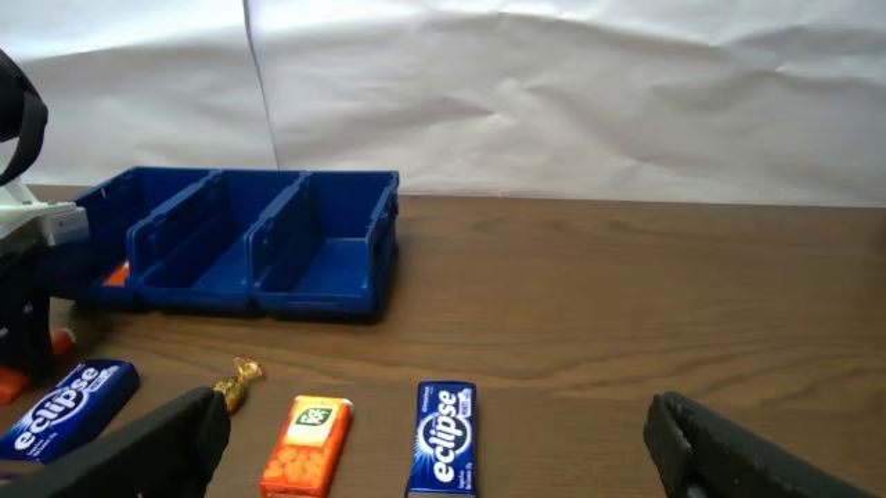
fingers to the blue three-compartment tray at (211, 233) forward along the gripper's pointing direction: 34 centimetres
the orange box at (299, 469) distance from fingertips: 20 centimetres
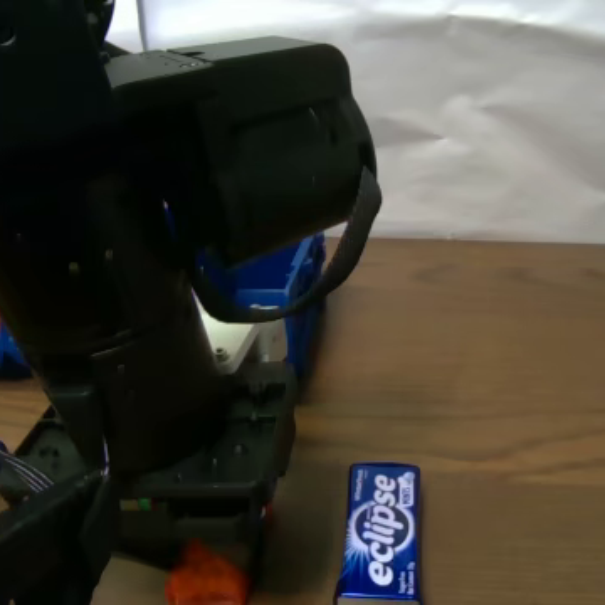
fingers to the blue mint box at (382, 555) forward along the gripper's pointing direction: 9 centimetres
